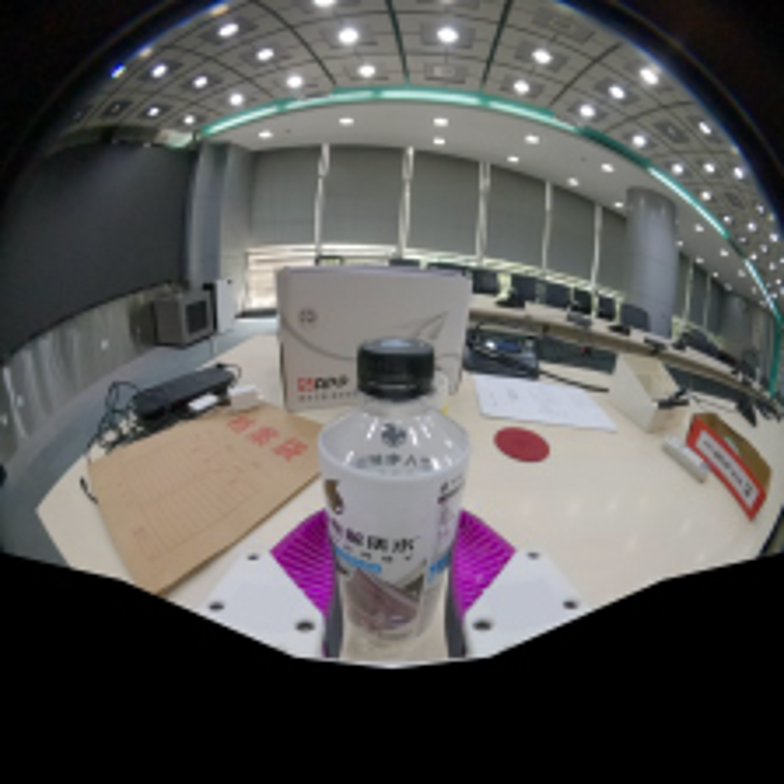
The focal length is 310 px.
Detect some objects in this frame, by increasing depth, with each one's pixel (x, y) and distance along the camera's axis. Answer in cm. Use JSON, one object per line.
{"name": "black electronic device", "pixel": [155, 404], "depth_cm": 38.2}
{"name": "white cardboard box", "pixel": [323, 313], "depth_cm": 42.4}
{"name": "red round disc", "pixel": [523, 446], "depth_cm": 42.6}
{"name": "open white box", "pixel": [638, 386], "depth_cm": 50.5}
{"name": "white paper sheet", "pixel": [502, 397], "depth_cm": 58.1}
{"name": "black electronic device", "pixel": [491, 351], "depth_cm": 71.7}
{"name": "black office chair", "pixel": [635, 316], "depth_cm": 274.5}
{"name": "black office chair", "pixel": [484, 281], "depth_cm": 475.4}
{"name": "black office chair", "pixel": [558, 295], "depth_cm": 489.8}
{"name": "black office chair", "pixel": [582, 299], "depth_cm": 492.9}
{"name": "black office chair", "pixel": [607, 306], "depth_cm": 500.2}

